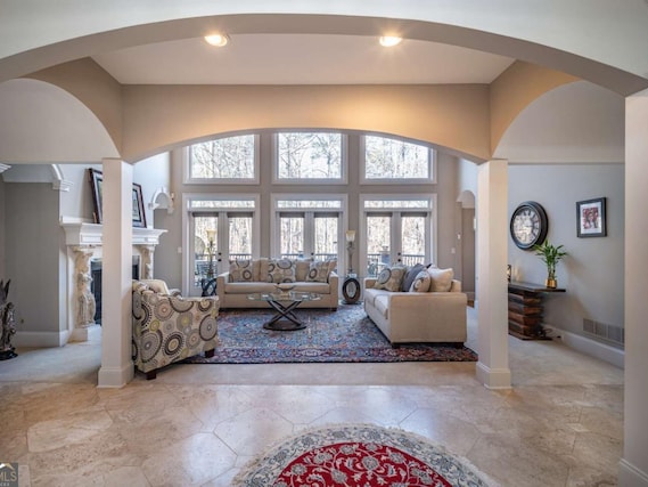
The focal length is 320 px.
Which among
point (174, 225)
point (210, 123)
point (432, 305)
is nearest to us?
point (210, 123)

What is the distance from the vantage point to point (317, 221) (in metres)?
7.21

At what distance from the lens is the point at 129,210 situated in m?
2.79

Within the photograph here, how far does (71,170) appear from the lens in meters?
3.91

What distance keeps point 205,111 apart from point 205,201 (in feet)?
15.4

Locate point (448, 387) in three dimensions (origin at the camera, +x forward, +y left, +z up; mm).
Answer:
(2788, -1062, -1236)

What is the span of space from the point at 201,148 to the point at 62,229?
12.5 ft

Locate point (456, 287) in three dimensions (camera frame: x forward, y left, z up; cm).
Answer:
(405, -164, -55)

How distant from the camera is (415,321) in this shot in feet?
12.4

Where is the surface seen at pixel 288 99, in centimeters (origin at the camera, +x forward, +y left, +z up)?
(271, 31, 123)

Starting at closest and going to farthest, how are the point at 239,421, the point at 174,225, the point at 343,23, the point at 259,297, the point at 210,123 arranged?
the point at 343,23
the point at 239,421
the point at 210,123
the point at 259,297
the point at 174,225

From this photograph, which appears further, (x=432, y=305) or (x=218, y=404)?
(x=432, y=305)

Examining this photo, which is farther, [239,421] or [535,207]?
[535,207]

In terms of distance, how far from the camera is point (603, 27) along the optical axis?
1.49m

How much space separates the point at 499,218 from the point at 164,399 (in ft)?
10.2

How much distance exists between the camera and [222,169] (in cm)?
708

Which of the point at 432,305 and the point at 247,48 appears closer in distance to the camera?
the point at 247,48

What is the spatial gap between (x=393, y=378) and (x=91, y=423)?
2.39 m

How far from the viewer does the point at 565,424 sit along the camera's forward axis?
227 centimetres

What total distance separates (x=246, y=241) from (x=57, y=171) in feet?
12.7

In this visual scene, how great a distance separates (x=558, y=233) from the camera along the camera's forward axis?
4.16 meters

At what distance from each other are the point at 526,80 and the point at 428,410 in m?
2.53

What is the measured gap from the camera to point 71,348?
12.0 feet
